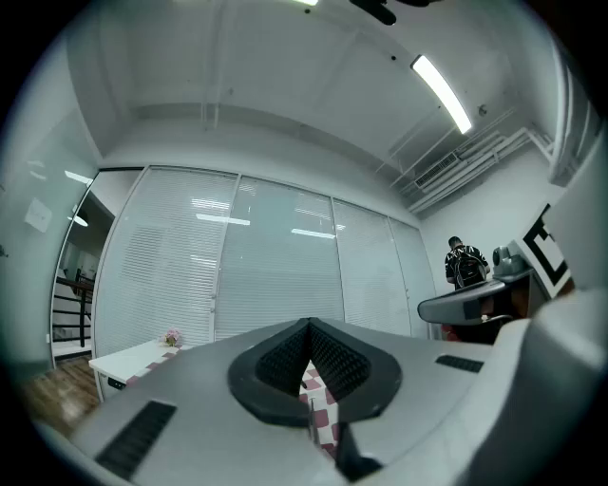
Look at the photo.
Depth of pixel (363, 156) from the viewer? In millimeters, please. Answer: 2135
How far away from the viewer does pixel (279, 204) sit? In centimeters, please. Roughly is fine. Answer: 138
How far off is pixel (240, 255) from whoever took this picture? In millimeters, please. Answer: 1064
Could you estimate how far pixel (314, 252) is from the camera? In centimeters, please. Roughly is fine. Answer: 133
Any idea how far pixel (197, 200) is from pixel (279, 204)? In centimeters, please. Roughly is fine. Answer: 77
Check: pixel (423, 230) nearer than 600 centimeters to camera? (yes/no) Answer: Yes.
